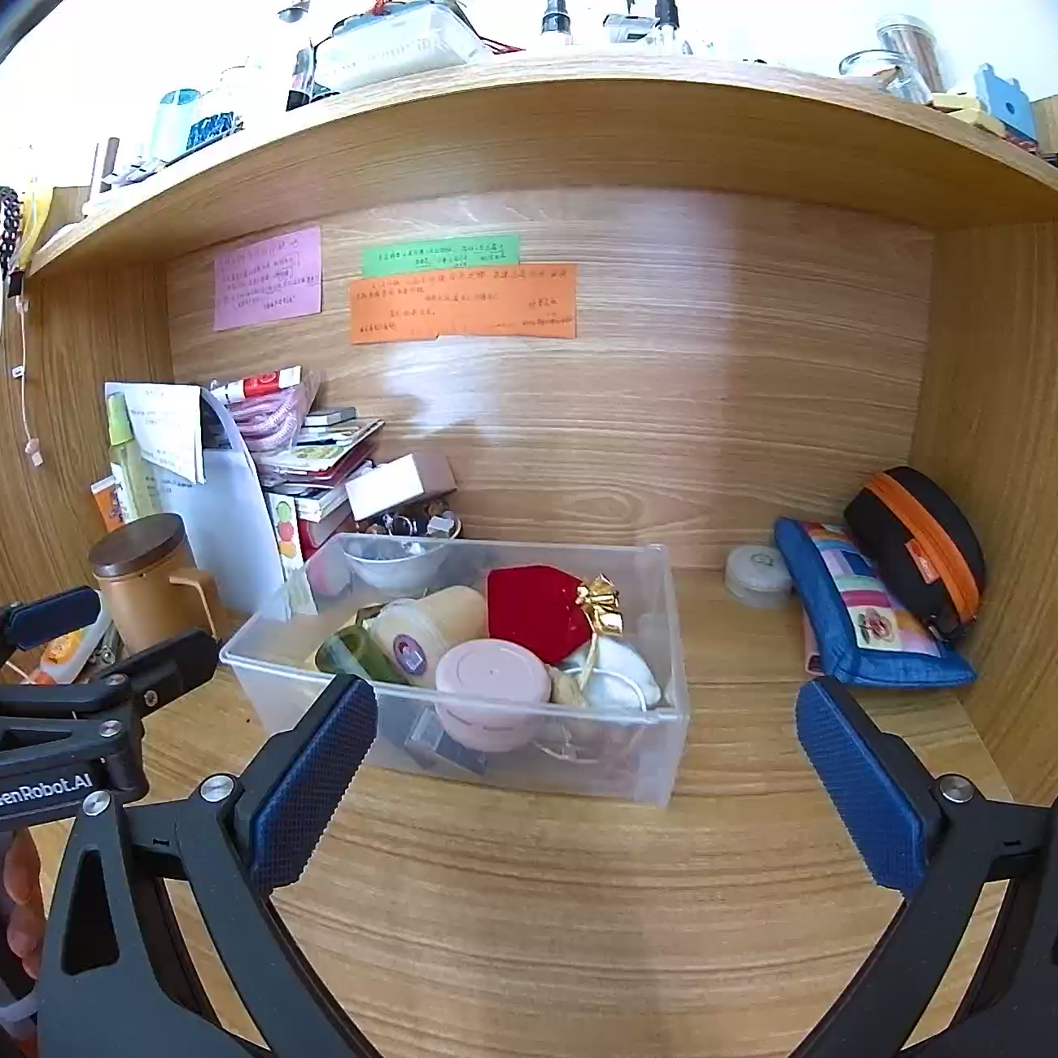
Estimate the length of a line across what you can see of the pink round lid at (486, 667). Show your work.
Physical span ≈ 5.9 cm
Endpoints: (438, 663), (549, 674)
Span in pixels = √((549 - 438)² + (674 - 663)²) = 112 px
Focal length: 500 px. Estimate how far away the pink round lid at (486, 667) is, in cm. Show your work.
Depth = focal length × physical span / span in pixels = 500 × 5.9 / 112 = 26.3 cm
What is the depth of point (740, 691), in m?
0.329
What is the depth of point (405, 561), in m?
0.374
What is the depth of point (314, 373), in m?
0.419
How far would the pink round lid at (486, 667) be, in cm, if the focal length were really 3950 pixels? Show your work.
Depth = focal length × physical span / span in pixels = 3950 × 5.9 / 112 = 208.1 cm
